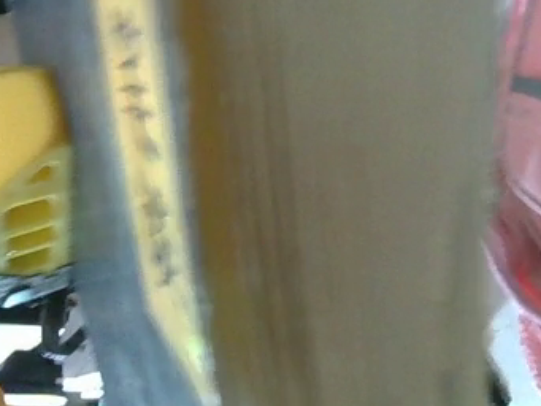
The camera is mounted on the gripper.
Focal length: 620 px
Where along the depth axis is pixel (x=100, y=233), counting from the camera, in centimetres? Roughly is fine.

about 12 cm

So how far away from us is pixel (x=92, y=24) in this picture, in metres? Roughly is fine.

about 0.09 m

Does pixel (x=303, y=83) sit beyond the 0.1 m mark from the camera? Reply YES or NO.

NO

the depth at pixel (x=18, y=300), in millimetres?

about 173 mm

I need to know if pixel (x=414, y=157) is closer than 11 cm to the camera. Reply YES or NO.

YES

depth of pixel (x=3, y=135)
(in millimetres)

about 125 mm

